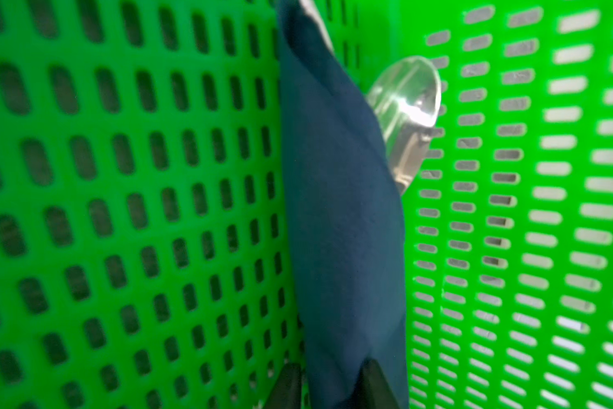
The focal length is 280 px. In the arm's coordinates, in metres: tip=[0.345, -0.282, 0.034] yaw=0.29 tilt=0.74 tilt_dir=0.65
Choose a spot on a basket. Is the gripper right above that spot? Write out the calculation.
Basket: pixel (525, 233)
Going straight down, the gripper lands at: (323, 381)
Gap right in the image ~ 0.082 m
Gap up in the image ~ 0.040 m
Image right, in the arm's axes = (cos(yaw), sin(yaw)) = (cos(0.29), sin(0.29)) = (0.958, 0.286)
Image up, in the arm's axes = (-sin(yaw), cos(yaw)) = (-0.286, 0.958)
Move = gap right * image right + gap up * image up = 0.082 * (0.958, 0.286) + 0.040 * (-0.286, 0.958) = (0.067, 0.062) m
New position = tip + move = (0.345, -0.282) + (0.067, 0.062) = (0.412, -0.220) m
Length of the move = sqrt(0.067**2 + 0.062**2) = 0.091 m
Lined up (within 0.02 m)? 0.091 >= 0.02, so no
